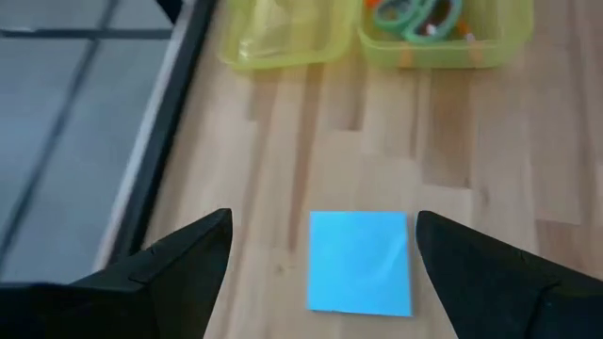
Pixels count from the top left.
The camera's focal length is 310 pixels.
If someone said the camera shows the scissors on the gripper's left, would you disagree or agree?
disagree
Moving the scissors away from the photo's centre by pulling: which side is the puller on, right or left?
right
